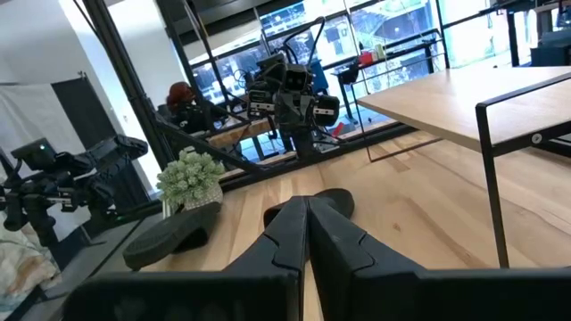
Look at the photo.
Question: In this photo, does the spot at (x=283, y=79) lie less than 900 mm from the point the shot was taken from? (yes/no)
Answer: yes

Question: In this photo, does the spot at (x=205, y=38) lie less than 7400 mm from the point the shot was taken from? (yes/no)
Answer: yes

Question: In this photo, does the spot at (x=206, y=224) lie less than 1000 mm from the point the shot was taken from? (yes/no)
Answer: yes

